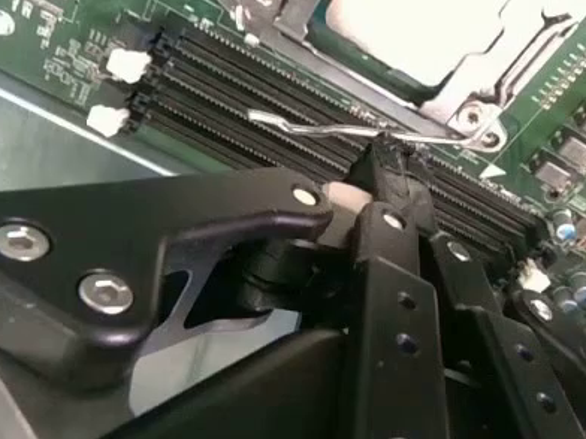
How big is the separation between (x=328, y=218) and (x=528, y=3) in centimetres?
8.8

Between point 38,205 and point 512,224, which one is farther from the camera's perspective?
point 512,224

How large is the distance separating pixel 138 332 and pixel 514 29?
0.434 feet

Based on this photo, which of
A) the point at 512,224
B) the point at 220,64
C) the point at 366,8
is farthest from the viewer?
the point at 512,224

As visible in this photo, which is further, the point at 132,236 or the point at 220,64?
the point at 220,64

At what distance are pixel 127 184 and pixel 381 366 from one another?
4.6 cm

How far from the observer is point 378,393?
0.070 m

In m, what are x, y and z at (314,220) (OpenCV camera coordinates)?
(0.004, 0.000, 0.107)

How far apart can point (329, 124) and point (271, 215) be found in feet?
0.300

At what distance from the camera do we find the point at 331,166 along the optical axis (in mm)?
196

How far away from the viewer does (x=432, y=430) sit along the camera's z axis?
68 mm

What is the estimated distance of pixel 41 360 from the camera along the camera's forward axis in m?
0.070

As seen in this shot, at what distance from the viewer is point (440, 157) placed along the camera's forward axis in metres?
0.191

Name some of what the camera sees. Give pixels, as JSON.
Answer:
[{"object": "thin wire locking lever", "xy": [305, 129]}]

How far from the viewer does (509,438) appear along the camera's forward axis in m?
0.077

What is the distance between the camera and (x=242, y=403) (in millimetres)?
70

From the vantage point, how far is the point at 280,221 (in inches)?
4.04

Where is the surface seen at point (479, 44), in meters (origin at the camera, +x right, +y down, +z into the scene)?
(0.051, -0.048, 0.159)
